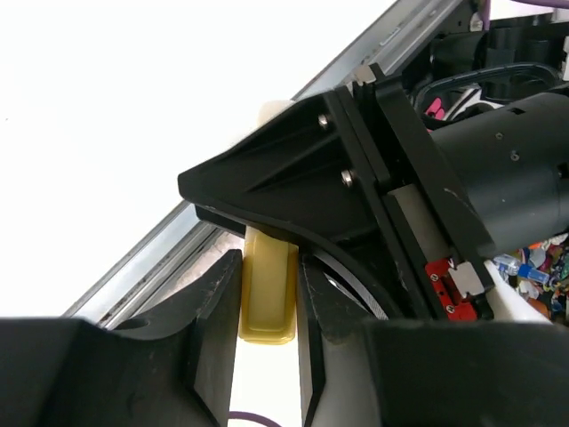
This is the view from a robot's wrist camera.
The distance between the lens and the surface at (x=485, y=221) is 120 mm.
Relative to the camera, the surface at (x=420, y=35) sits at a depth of 397 mm.
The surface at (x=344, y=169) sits 135 mm from the camera.
